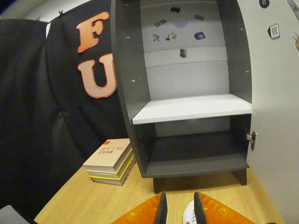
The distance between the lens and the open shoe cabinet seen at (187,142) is 57.3 cm.
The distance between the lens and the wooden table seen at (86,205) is 46.2 cm.
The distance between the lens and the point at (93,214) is 40.6 cm.
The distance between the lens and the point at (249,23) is 25.7 cm.
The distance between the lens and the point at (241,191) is 36.6 cm.
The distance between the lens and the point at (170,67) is 59.4 cm.
